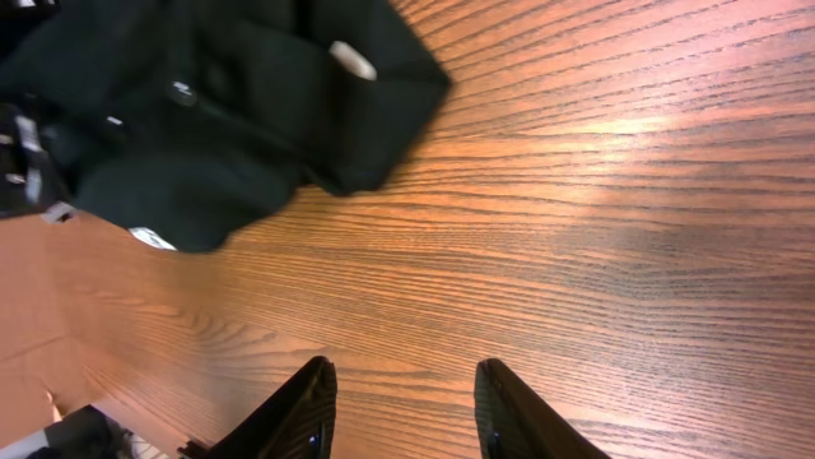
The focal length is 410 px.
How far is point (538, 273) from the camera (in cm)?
24.1
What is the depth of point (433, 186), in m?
0.267
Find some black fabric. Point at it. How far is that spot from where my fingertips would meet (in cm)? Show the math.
Where the fingertips would meet: at (402, 379), depth ≈ 9.5 cm
Black fabric: at (205, 153), depth ≈ 24.2 cm
Forward = object depth − fingertip depth = 24.2 − 9.5 = 14.7 cm
Right of the fingertips ≈ -11.6 cm
Down from the fingertips ≈ -7.8 cm
Distance = √(forward² + right² + down²) = √(14.7² + (-11.6)² + (-7.8)²) = 20.3 cm
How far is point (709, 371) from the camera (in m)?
0.202
